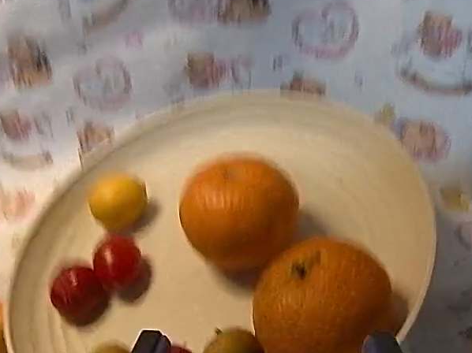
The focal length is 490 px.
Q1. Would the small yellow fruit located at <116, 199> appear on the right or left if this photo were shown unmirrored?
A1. left

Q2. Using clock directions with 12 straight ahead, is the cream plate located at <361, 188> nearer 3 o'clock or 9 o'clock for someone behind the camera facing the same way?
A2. 3 o'clock

